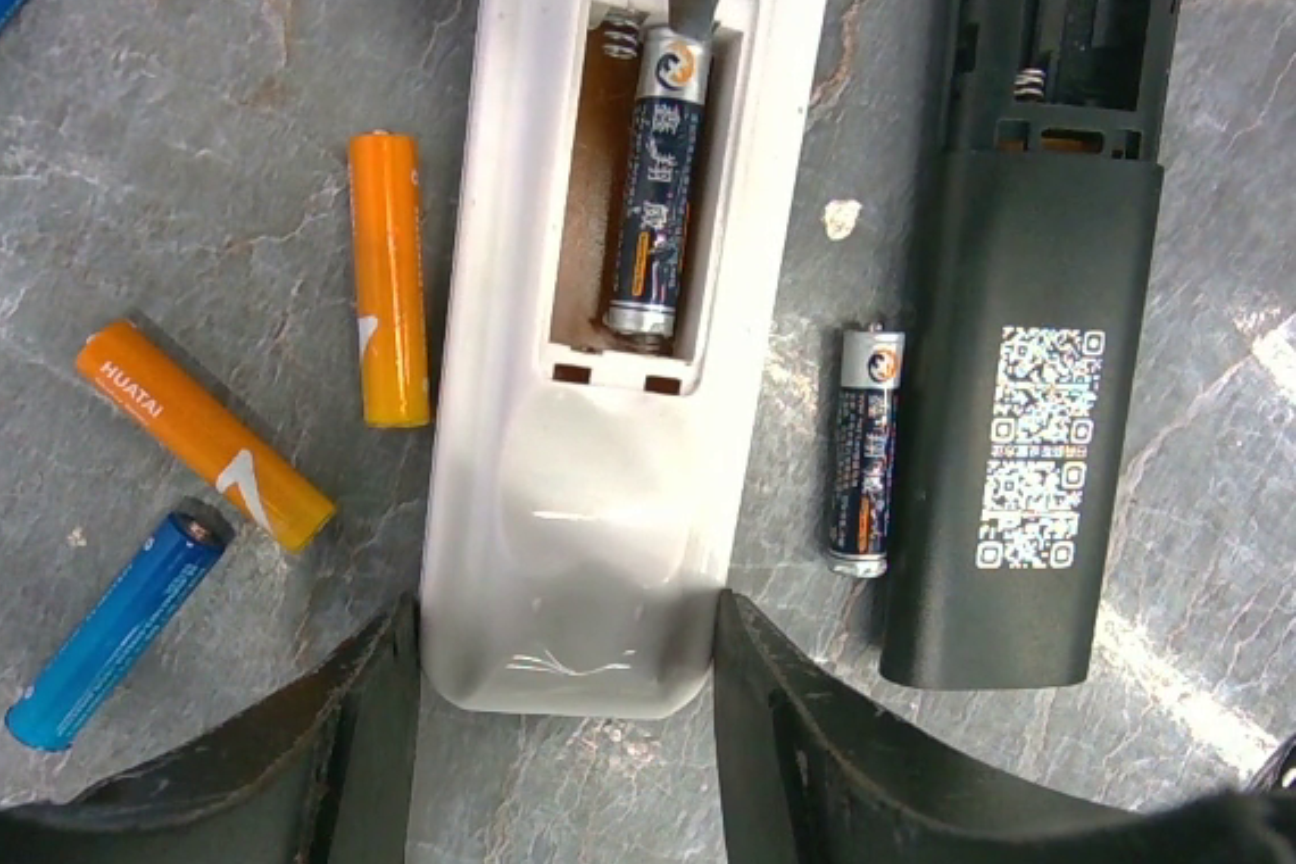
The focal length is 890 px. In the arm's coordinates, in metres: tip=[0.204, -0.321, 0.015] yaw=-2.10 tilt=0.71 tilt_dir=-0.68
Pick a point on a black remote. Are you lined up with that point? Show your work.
Black remote: pixel (1024, 369)
Where the gripper would land if lowered straight down: (568, 623)
Error right in the picture ≈ 0.074 m
Error up in the picture ≈ 0.042 m
Picture right, in the arm's axes = (cos(yaw), sin(yaw)) = (cos(-2.10), sin(-2.10)) = (-0.505, -0.863)
Picture up, in the arm's axes = (-sin(yaw), cos(yaw)) = (0.863, -0.505)
Move = error right * picture right + error up * picture up = 0.074 * (-0.505, -0.863) + 0.042 * (0.863, -0.505) = (-0.001, -0.085) m
New position = tip + move = (0.204, -0.321) + (-0.001, -0.085) = (0.203, -0.406) m
Length of the move = sqrt((-0.001)^2 + (-0.085)^2) = 0.085 m
Lined up (within 0.02 m)? 0.085 >= 0.02, so no
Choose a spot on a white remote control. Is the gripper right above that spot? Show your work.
White remote control: pixel (592, 505)
Where the gripper would land if lowered straight down: (568, 623)
Error right in the picture ≈ 0.003 m
Error up in the picture ≈ 0.021 m
Picture right, in the arm's axes = (cos(yaw), sin(yaw)) = (cos(-2.10), sin(-2.10)) = (-0.505, -0.863)
Picture up, in the arm's axes = (-sin(yaw), cos(yaw)) = (0.863, -0.505)
Move = error right * picture right + error up * picture up = 0.003 * (-0.505, -0.863) + 0.021 * (0.863, -0.505) = (0.017, -0.013) m
New position = tip + move = (0.204, -0.321) + (0.017, -0.013) = (0.221, -0.334) m
Length of the move = sqrt(0.017^2 + (-0.013)^2) = 0.021 m
Lined up (within 0.02 m)? 0.021 >= 0.02, so no
